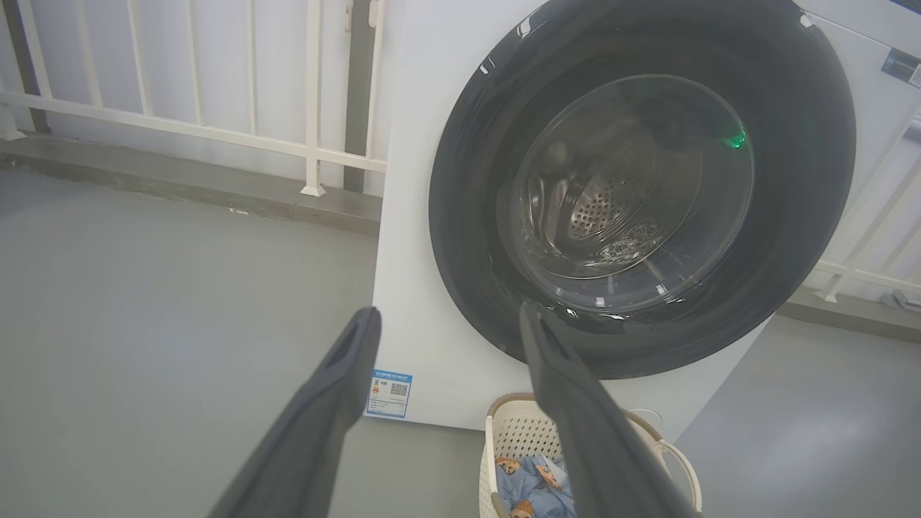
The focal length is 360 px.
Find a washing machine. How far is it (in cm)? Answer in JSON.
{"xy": [637, 137], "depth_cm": 41.4}
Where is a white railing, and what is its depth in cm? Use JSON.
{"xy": [311, 155], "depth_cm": 113.3}
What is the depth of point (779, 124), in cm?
35.2
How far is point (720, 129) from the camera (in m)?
0.382
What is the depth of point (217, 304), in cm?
76.1
